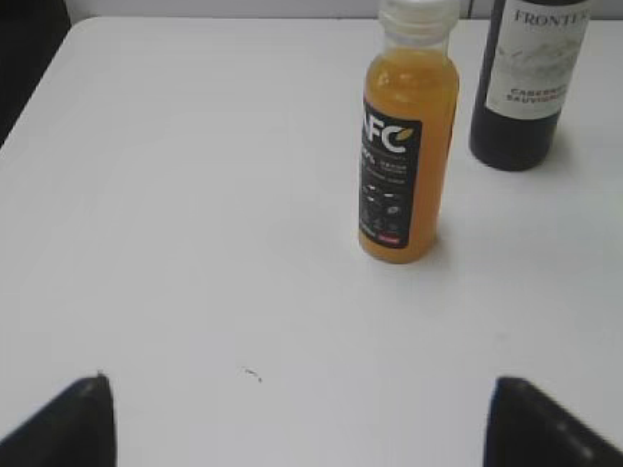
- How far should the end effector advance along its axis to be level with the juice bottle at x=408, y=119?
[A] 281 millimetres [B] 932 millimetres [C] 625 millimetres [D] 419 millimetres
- A
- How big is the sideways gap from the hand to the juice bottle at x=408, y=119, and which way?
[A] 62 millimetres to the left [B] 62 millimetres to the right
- B
